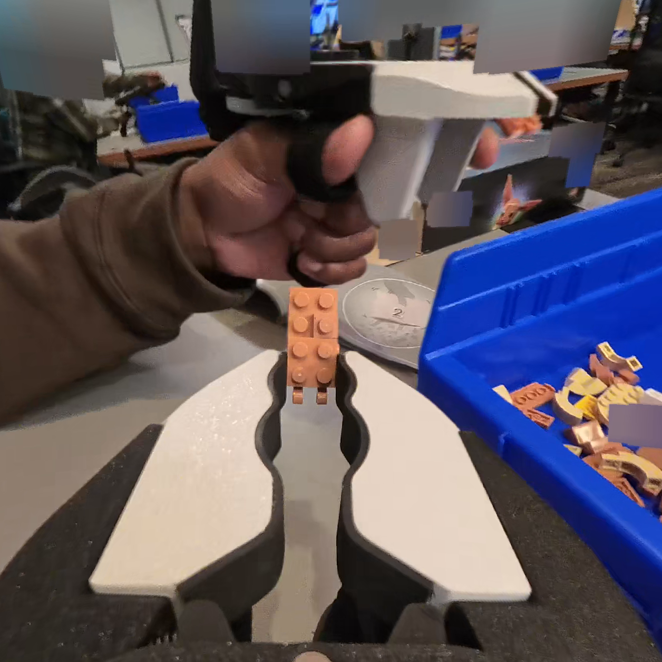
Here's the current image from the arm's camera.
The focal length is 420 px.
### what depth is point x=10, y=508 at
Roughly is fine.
approx. 25 centimeters

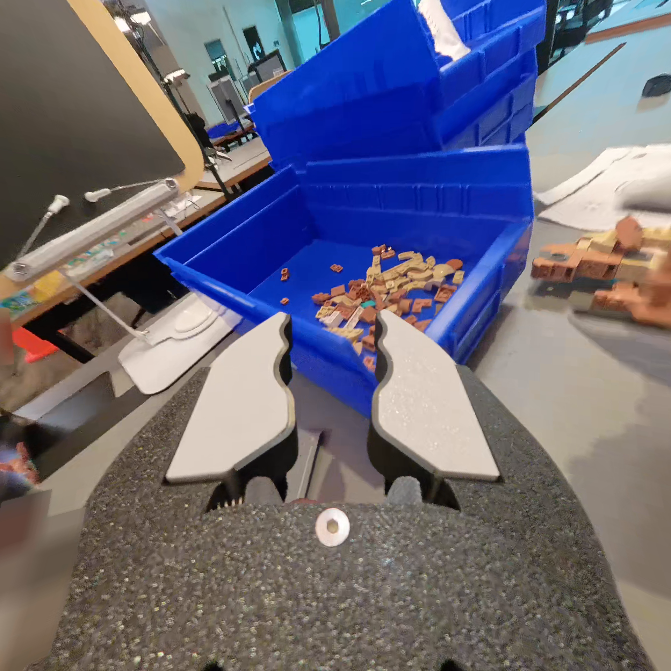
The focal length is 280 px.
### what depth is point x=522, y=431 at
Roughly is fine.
approx. 7 centimeters

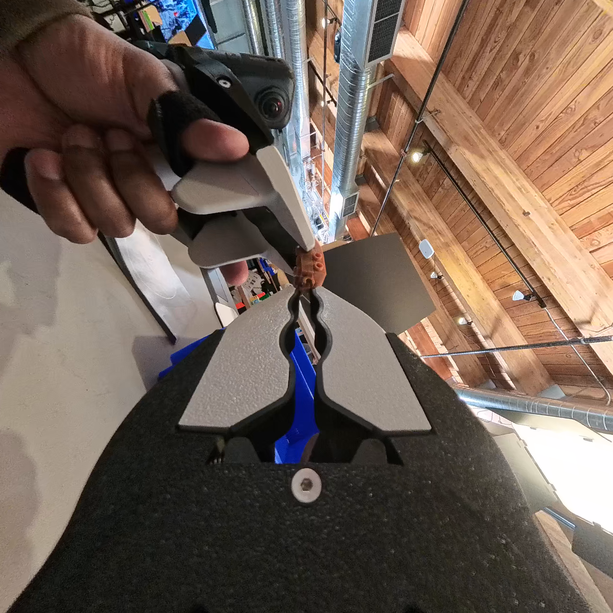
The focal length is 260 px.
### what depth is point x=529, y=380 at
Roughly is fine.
approx. 314 centimeters

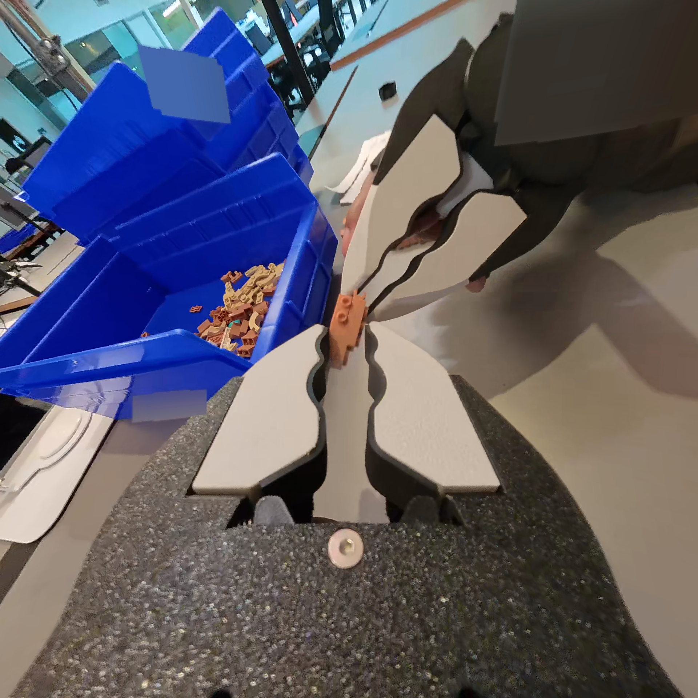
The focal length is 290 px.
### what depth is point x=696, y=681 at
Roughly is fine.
approx. 11 centimeters

